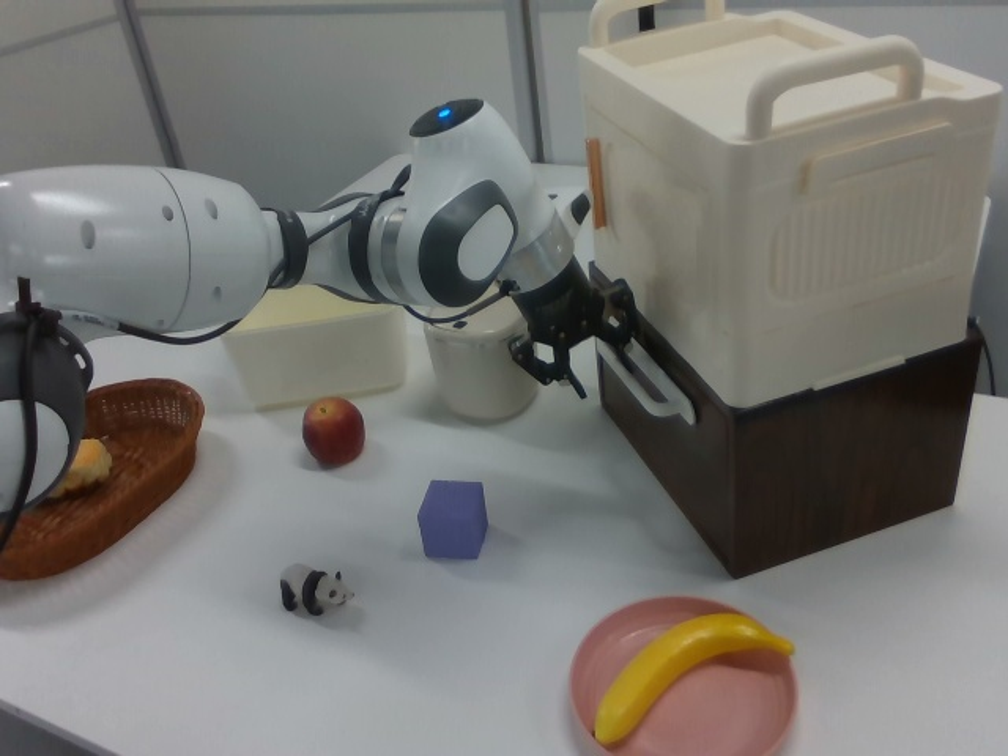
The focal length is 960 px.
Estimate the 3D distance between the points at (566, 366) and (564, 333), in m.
0.049
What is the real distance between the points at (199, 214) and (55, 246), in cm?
9.0
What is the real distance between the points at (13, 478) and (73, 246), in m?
0.136
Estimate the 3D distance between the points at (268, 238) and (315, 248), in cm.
16.8
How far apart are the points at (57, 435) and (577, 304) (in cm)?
51.9
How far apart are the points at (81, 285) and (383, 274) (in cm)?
28.9
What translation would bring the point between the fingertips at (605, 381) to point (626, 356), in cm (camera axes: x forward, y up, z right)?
-2.4, 2.7, 1.9
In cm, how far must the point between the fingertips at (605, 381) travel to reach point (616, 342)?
6.2
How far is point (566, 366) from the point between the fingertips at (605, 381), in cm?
6.3
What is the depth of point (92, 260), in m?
0.555
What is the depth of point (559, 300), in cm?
91.0
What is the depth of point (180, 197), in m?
0.602
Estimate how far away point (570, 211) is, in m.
0.902
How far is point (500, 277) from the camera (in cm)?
88.9
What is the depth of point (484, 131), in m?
0.794
